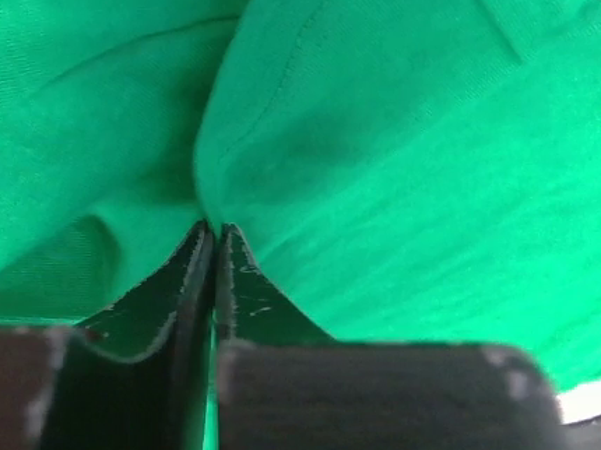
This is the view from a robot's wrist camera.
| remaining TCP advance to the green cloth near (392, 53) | 3.0 cm |
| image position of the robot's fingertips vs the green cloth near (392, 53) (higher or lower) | Lower |
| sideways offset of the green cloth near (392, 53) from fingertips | Right by 4.4 cm |
